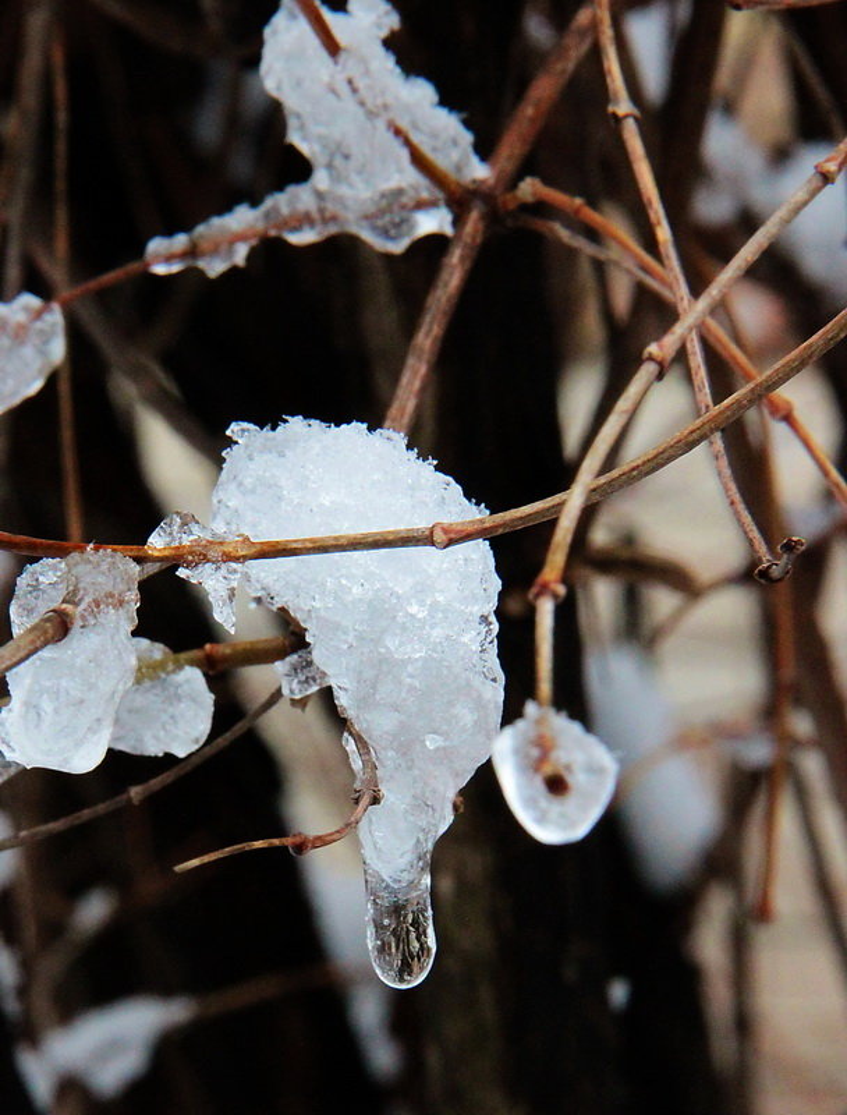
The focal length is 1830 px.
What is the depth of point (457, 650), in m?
0.25
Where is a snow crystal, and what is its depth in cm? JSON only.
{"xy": [381, 636], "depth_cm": 25.3}
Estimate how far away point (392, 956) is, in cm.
25.5
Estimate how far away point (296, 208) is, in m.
0.33
